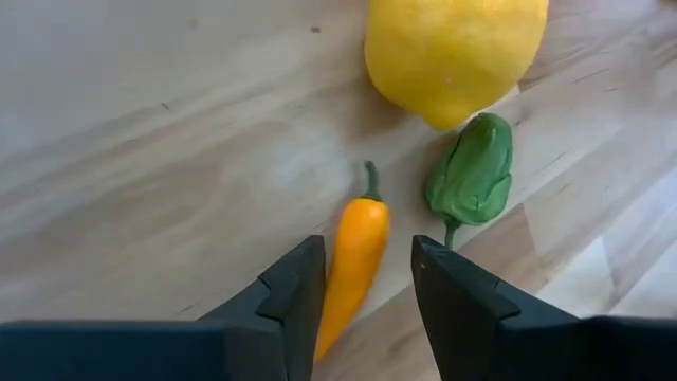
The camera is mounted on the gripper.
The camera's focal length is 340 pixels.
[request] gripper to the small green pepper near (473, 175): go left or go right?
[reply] right
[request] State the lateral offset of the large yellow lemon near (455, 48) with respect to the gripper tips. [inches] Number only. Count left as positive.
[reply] -0.7
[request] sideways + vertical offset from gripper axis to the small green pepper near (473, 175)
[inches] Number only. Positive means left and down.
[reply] [-1.4, -0.9]
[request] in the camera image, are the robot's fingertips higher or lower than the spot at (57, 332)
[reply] higher
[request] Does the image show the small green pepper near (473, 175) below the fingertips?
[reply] no
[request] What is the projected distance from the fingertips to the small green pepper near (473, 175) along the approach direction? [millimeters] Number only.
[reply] 14
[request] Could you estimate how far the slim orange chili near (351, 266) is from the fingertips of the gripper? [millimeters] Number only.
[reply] 10
